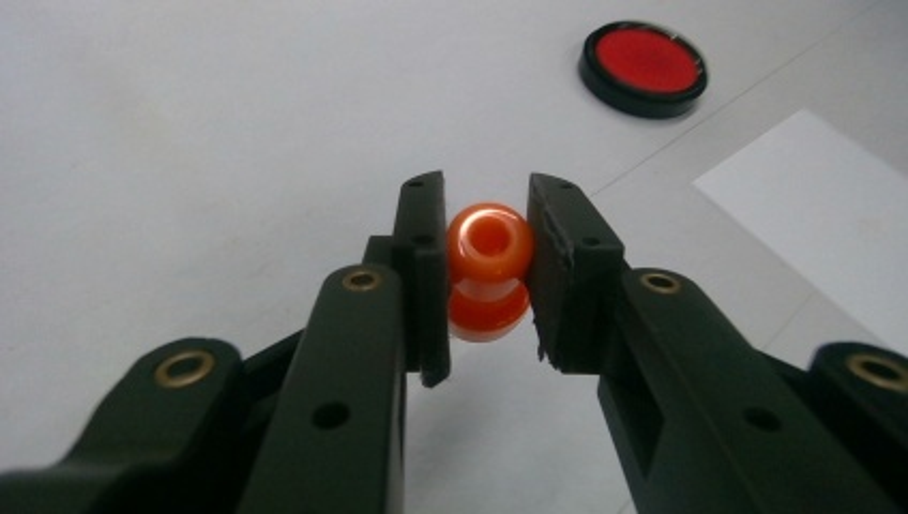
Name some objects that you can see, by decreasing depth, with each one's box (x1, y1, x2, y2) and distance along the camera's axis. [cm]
red and black button: [580, 21, 707, 118]; 24.5 cm
white paper sheet: [694, 111, 908, 353]; 22.3 cm

